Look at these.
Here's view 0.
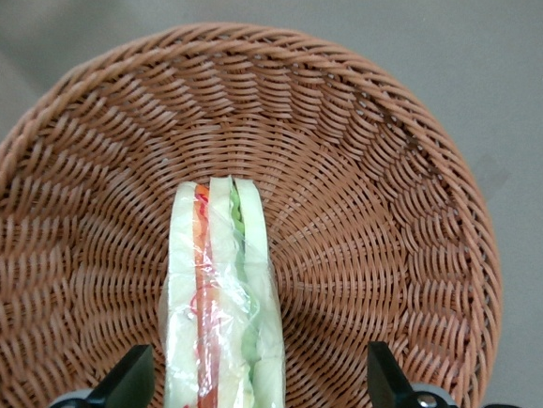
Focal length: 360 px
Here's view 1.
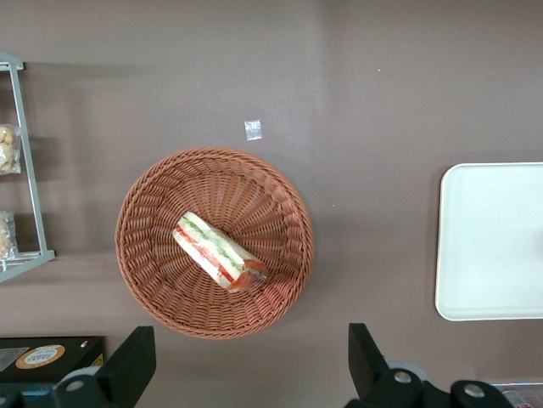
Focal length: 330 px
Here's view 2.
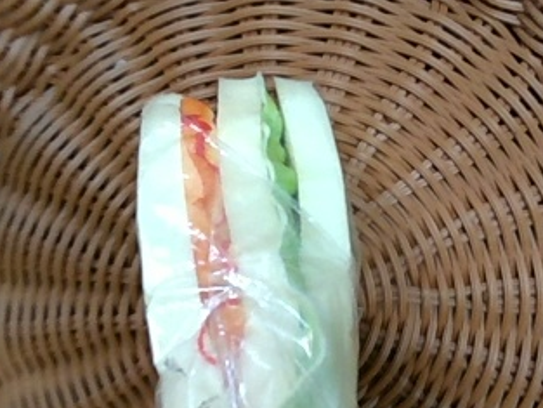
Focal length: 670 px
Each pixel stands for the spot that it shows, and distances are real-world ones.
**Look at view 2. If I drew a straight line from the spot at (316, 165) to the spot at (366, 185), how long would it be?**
Roughly 2.5 inches

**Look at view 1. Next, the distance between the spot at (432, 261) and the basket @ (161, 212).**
Roughly 17.8 inches

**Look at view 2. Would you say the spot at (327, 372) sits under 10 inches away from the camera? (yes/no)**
Yes

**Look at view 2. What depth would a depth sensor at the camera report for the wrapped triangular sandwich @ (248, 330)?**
Roughly 5.2 inches

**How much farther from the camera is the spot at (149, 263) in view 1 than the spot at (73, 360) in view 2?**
12.0 inches

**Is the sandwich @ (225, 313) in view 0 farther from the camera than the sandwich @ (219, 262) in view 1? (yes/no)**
No

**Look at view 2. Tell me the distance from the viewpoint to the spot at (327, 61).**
Roughly 8.3 inches

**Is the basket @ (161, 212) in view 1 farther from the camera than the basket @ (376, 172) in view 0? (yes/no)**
Yes

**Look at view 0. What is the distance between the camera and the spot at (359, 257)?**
Roughly 9.2 inches

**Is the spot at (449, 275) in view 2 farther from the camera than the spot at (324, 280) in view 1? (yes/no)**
No

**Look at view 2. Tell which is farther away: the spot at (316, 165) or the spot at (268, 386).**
The spot at (316, 165)

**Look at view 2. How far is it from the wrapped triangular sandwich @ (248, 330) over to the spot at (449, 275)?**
Roughly 3.8 inches

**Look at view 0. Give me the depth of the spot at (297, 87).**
Roughly 8.3 inches

